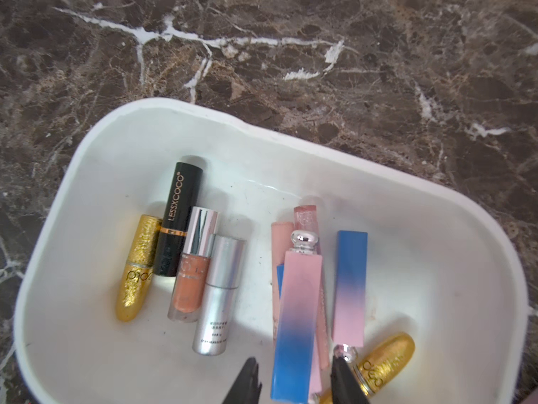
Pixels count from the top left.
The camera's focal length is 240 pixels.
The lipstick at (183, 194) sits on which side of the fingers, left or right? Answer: left
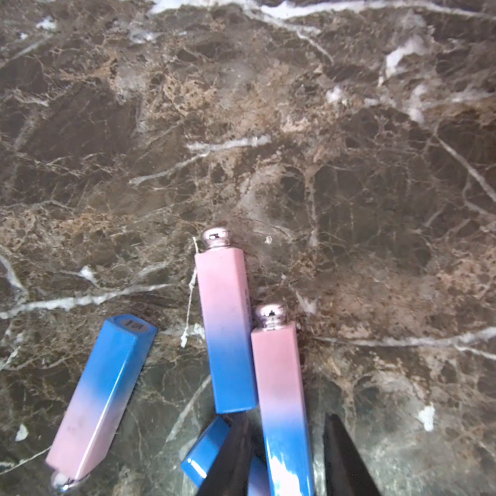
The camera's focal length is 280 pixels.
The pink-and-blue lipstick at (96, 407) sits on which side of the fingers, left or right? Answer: left
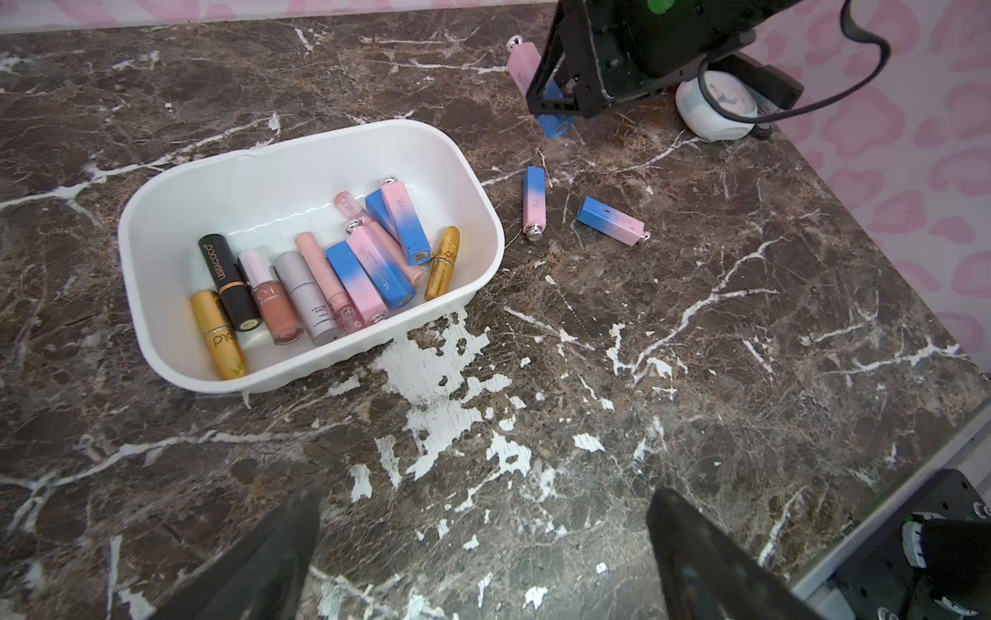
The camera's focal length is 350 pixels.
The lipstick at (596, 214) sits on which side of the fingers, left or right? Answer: right
